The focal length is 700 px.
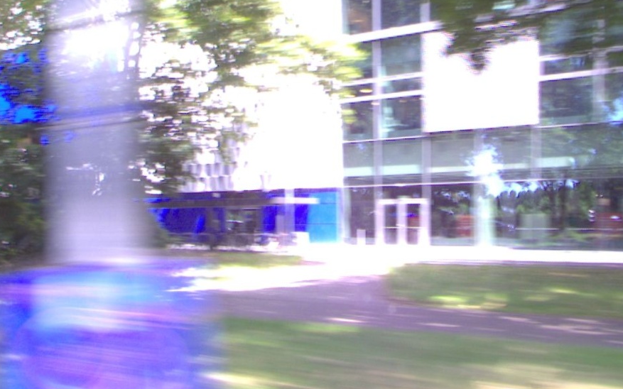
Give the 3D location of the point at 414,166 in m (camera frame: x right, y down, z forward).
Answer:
(7.13, -1.81, 47.98)

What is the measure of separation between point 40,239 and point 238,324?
73.3 feet

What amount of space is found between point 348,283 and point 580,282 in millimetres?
6323

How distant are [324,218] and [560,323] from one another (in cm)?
2577

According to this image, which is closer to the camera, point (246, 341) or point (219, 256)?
point (246, 341)

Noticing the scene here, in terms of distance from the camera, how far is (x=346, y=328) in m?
9.93

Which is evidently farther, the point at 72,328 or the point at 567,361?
the point at 567,361

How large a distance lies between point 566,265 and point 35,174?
1843 cm

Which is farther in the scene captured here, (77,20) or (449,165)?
(449,165)

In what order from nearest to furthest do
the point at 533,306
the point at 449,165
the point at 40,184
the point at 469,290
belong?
the point at 533,306, the point at 469,290, the point at 40,184, the point at 449,165

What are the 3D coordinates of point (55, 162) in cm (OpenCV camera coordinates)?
(-839, -98, 2340)

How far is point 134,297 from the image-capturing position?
2.58 metres

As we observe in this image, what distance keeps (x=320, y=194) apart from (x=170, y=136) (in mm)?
13292

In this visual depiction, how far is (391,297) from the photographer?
612 inches

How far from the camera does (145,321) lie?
2.58 meters

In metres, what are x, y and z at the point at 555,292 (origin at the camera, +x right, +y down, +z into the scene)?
(5.81, 2.24, 16.22)

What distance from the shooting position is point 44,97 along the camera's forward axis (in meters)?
24.3

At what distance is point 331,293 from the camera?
16.5m

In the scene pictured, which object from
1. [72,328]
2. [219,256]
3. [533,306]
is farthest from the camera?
[219,256]

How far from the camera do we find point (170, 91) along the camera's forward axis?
26082 millimetres

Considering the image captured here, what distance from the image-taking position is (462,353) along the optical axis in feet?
24.0

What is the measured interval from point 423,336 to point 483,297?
656 cm

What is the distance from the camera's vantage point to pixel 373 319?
11742 millimetres
